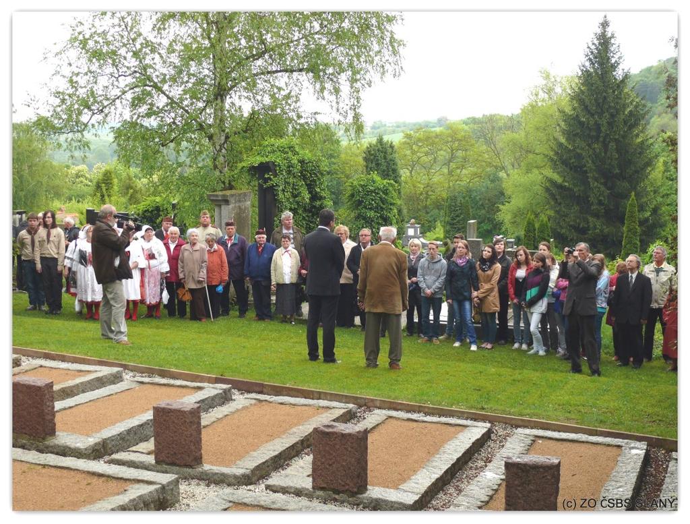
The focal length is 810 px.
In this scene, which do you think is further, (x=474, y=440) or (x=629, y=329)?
(x=629, y=329)

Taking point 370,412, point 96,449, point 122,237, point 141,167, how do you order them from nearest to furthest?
point 96,449 < point 370,412 < point 122,237 < point 141,167

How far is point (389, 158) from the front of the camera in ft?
106

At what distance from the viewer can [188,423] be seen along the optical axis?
646 centimetres

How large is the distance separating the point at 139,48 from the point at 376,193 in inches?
245

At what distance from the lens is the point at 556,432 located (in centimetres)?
764

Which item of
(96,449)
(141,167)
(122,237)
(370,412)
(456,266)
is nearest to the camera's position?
(96,449)

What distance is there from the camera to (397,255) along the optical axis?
9.69 m

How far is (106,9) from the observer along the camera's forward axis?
853cm

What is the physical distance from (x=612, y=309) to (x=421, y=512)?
6.59 metres

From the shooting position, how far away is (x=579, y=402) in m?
8.63

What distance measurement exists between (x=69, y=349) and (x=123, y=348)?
2.20ft

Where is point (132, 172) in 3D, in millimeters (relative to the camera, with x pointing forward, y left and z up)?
(15445, 4037, 1702)

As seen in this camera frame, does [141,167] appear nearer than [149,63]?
No

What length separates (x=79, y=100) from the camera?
12352 millimetres

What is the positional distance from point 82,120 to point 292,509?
28.6 feet

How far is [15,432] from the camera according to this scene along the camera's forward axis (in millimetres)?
7004

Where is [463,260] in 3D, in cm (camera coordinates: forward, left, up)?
(1224, -179, 2)

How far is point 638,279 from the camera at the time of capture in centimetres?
1109

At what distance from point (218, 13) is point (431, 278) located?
497 centimetres

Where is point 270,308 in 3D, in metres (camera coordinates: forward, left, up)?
(14.02, 1.28, -0.80)

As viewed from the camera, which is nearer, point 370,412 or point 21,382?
point 21,382

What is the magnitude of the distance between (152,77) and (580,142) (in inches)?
270
